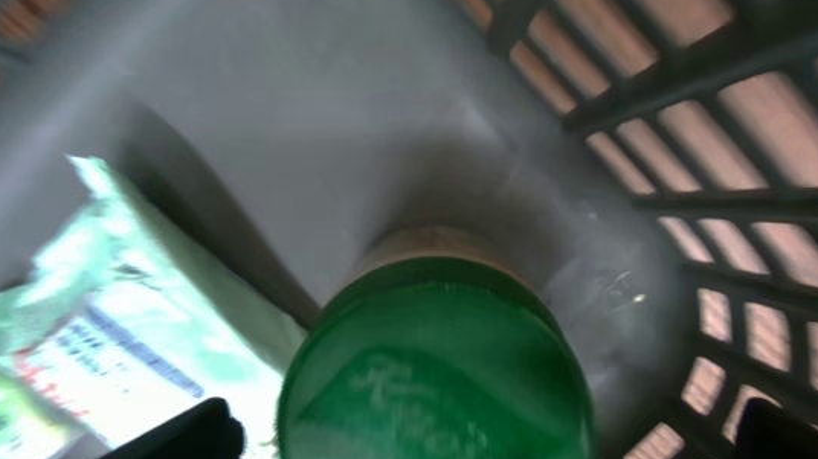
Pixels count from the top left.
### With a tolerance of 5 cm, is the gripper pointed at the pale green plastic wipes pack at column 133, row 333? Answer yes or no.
no

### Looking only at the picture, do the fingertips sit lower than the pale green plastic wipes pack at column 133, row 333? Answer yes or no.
yes

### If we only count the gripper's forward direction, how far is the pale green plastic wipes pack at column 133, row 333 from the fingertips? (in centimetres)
5.5 cm

